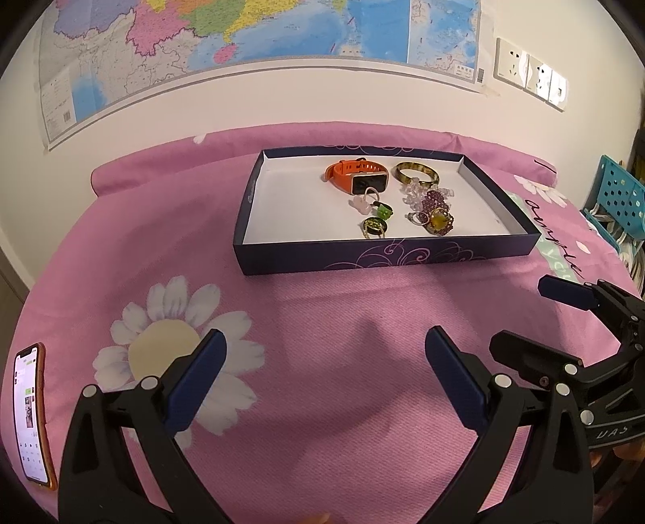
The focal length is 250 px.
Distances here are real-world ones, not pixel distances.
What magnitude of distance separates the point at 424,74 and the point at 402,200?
24.5 cm

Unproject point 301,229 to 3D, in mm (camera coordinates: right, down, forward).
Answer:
(-21, -28, 223)

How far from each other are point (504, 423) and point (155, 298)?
0.23 metres

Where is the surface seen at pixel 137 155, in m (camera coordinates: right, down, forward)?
(-0.335, -0.187, 0.319)

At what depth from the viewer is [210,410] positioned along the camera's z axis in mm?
113

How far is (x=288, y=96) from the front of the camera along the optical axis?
31.6 centimetres

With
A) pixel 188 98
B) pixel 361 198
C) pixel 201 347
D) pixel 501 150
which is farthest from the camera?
pixel 501 150

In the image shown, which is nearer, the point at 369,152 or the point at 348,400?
the point at 348,400

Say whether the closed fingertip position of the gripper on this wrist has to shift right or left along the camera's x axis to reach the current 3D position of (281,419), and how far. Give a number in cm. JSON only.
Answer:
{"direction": "left", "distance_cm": 2.4}

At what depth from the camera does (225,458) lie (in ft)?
0.31

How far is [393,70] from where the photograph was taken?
0.954ft

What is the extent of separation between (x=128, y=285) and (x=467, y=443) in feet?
0.94

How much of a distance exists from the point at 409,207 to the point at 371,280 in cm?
11.3

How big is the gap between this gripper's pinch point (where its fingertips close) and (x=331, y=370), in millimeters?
32

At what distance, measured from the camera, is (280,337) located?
0.15 metres

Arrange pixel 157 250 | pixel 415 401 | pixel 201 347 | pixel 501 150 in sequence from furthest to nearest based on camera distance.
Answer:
pixel 501 150 → pixel 157 250 → pixel 415 401 → pixel 201 347

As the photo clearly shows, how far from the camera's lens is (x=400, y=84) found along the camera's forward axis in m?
0.31

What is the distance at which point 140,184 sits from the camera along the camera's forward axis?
337 mm

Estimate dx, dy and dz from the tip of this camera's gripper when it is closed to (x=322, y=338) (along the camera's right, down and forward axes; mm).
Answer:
(-2, 15, 22)

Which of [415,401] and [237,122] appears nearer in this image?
[415,401]

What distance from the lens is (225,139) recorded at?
332mm

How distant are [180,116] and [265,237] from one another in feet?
0.99

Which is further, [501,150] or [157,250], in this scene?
[501,150]

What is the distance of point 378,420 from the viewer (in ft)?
0.38

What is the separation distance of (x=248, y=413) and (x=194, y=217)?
20.3 cm

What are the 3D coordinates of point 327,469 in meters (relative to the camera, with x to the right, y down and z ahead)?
(0.001, 0.109, 0.095)

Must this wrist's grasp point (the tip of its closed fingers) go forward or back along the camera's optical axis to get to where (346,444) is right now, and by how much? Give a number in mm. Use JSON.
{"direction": "back", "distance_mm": 25}
